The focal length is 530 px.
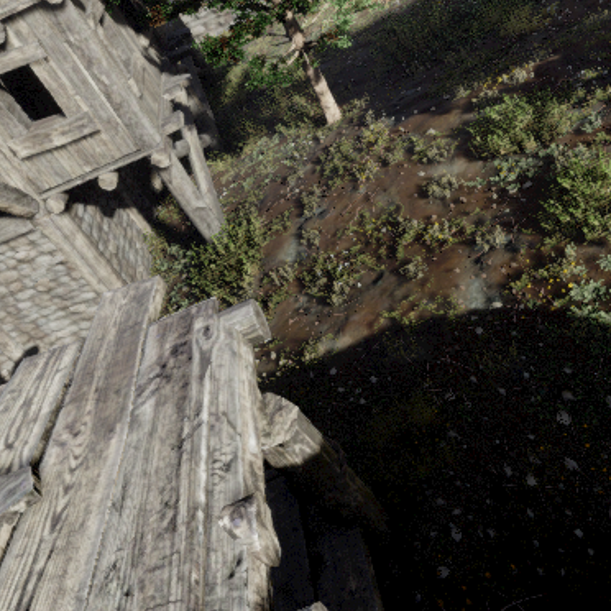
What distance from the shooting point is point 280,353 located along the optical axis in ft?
26.4

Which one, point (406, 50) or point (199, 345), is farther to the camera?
point (406, 50)

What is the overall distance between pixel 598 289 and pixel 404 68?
7.68 m

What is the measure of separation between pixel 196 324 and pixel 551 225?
5.46 meters

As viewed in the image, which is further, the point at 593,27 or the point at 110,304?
the point at 593,27

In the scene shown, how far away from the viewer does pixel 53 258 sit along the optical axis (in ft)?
30.2

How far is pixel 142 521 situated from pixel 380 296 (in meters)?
5.68

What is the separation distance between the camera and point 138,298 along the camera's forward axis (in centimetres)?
390

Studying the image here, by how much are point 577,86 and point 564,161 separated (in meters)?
1.89

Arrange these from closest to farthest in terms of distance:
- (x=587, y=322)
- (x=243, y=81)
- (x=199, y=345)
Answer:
(x=199, y=345), (x=587, y=322), (x=243, y=81)

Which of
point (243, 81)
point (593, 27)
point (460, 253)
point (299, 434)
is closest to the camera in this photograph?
point (299, 434)

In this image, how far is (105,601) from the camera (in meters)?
2.10

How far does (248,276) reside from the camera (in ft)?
30.2

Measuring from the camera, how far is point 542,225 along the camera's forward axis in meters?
6.71

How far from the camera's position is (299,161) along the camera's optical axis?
11.3 metres

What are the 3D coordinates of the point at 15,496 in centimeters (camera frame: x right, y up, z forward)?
(-136, -87, 254)

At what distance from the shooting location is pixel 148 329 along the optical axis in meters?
3.48

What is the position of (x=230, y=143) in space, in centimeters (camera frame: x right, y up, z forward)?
(-204, 442, 1365)

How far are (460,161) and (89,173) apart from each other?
617 cm

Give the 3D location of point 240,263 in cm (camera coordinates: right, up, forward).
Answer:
(-120, 81, 949)

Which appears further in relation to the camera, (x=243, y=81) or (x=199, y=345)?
(x=243, y=81)

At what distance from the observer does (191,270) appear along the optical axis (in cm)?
1013

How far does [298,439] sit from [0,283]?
805cm
